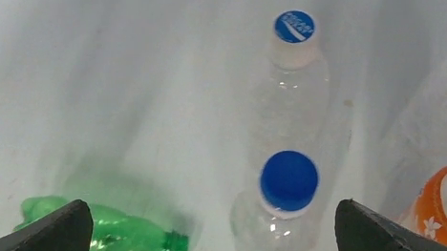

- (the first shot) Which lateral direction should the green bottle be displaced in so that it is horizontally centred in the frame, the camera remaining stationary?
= right
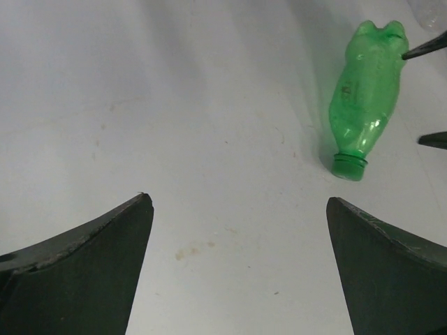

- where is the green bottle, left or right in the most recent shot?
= right
